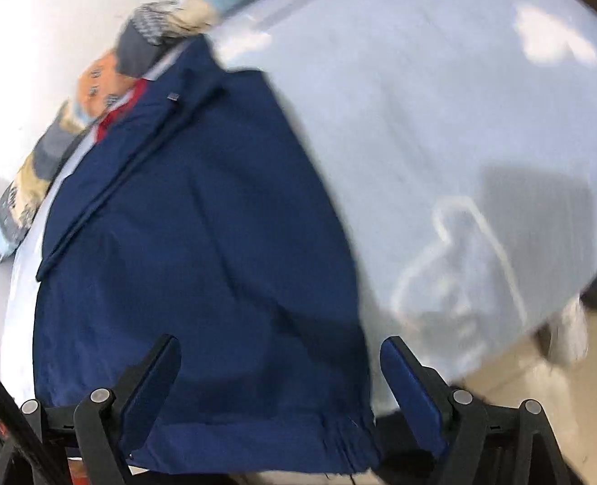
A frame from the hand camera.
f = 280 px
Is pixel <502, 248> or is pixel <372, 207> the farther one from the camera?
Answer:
Pixel <372, 207>
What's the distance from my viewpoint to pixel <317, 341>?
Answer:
14.5 centimetres
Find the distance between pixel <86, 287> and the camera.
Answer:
25.5 centimetres
